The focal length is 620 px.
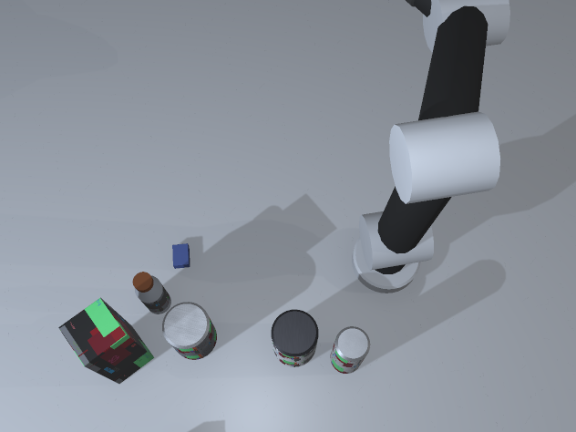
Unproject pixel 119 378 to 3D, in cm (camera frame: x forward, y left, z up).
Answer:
(101.7, 27.4, -26.5)

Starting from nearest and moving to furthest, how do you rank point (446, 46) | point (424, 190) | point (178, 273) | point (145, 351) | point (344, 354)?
point (424, 190) < point (446, 46) < point (344, 354) < point (145, 351) < point (178, 273)

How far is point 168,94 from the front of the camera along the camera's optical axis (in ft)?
4.12

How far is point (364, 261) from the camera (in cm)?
108.3

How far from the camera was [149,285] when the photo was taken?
0.97 metres

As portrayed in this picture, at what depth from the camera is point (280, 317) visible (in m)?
0.97

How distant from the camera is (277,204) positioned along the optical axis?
1162mm

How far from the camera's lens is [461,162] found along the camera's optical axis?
66.1 centimetres

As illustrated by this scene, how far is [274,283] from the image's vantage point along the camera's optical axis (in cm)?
110.4

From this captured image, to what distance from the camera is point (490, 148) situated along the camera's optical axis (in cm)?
66.2

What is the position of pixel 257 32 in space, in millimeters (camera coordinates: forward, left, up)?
(1312, 64, 387)

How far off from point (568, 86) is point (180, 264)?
85.2 centimetres

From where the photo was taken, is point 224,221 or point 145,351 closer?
point 145,351

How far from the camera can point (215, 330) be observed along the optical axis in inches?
41.51

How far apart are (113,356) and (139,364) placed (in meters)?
0.12

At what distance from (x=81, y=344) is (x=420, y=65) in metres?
0.85

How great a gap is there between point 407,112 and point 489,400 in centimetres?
56.2

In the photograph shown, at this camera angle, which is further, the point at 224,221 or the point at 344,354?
the point at 224,221

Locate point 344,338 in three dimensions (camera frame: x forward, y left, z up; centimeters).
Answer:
(93.3, -8.6, -18.4)

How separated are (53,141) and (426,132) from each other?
32.19 inches

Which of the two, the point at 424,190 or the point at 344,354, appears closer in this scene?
the point at 424,190

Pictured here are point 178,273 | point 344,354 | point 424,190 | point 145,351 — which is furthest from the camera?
point 178,273

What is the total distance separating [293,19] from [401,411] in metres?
0.82
